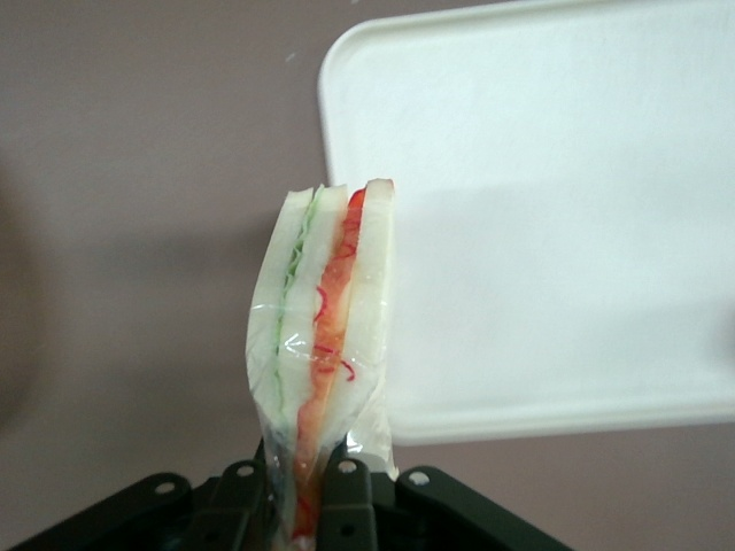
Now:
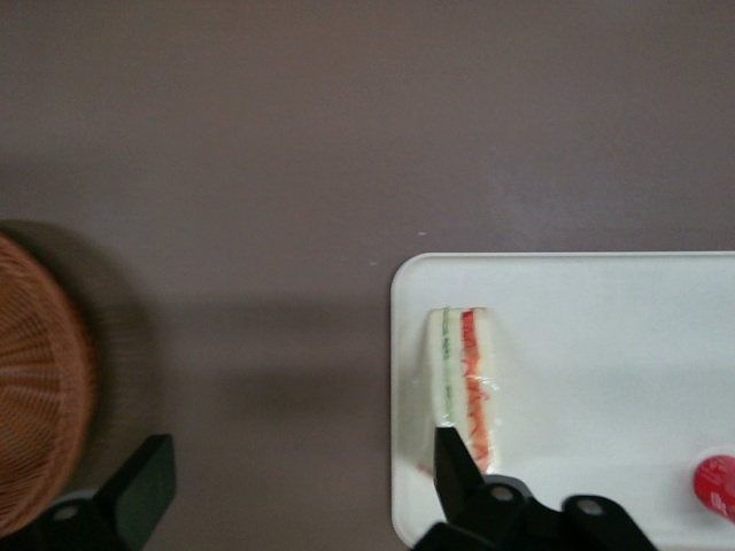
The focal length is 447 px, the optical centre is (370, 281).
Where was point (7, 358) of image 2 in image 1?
out of view
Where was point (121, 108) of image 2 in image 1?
out of view
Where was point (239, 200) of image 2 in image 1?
out of view
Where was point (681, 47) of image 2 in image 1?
out of view
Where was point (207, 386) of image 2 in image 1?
[89, 271]
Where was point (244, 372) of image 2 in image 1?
[133, 247]
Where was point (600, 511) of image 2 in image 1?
on the gripper
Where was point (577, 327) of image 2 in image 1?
[590, 128]
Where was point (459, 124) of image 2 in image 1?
out of view
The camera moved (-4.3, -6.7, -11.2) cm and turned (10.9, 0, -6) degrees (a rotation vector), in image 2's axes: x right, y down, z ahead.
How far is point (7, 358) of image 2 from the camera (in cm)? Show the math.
In image 1: out of view, so can't triangulate
Depth by eye ~ 40.6 cm
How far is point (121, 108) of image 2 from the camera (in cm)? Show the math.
In image 1: out of view, so can't triangulate
Depth by eye ~ 40.9 cm
